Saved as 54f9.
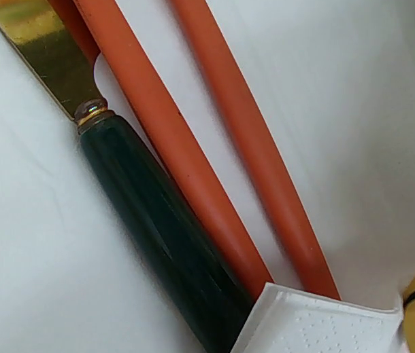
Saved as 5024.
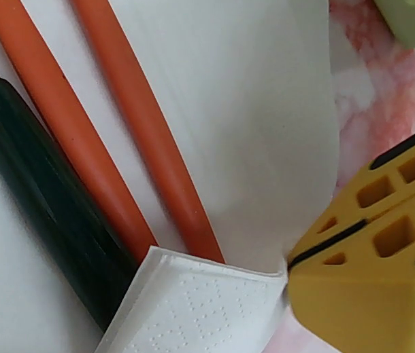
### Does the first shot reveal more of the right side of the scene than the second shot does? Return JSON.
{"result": "no"}

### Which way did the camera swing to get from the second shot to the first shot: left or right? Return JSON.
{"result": "left"}

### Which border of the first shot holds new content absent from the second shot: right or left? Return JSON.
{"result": "left"}

